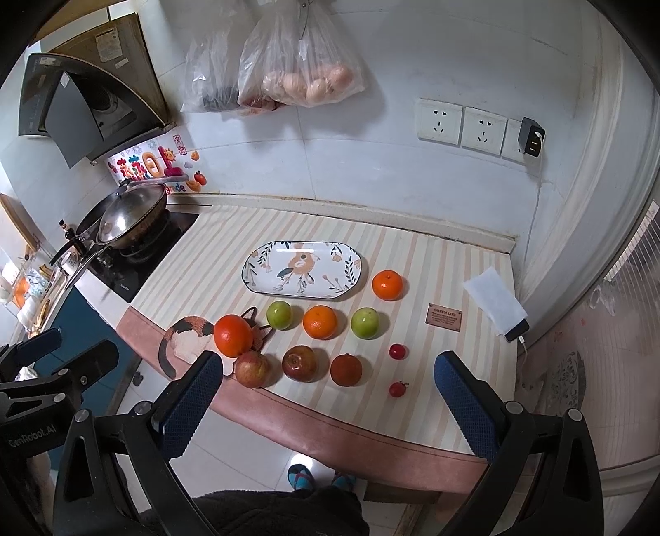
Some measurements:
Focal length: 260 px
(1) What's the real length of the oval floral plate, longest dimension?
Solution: 10.9in.
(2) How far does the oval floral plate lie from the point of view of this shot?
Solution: It's 22.4in away.
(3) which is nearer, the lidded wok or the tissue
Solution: The tissue is nearer the lens.
